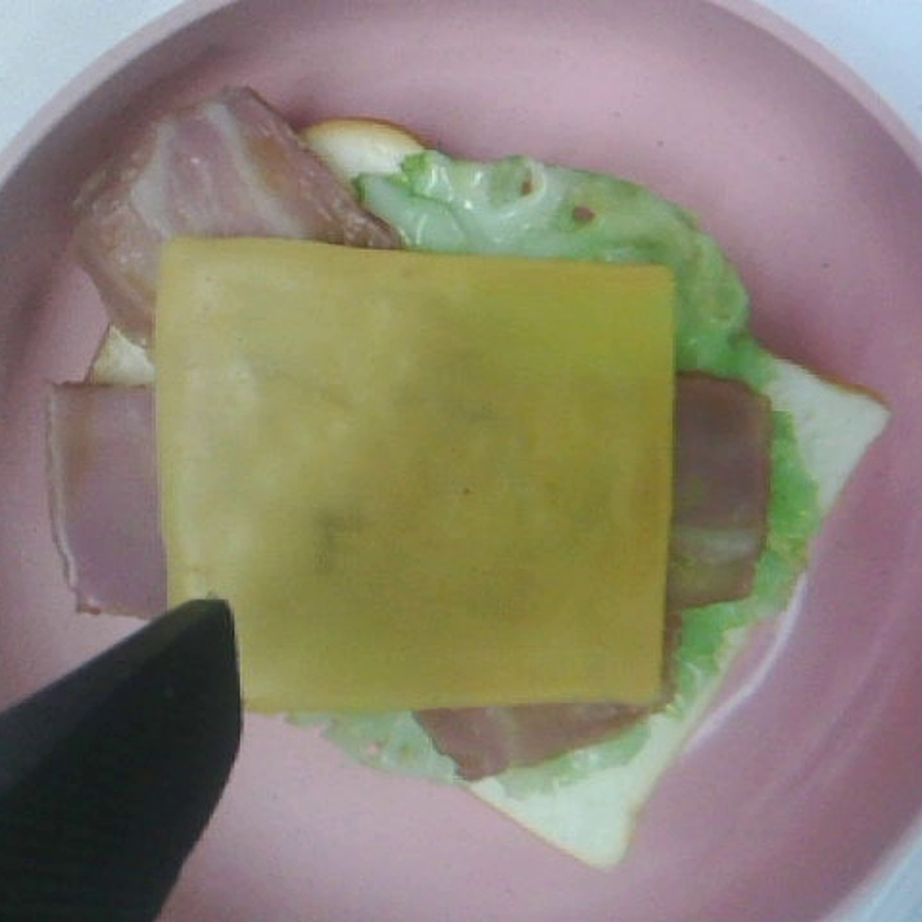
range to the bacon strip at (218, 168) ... 0.16 m
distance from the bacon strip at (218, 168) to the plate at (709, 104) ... 0.09 m
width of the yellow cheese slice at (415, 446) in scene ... 0.08 m
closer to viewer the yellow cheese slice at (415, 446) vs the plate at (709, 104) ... The yellow cheese slice
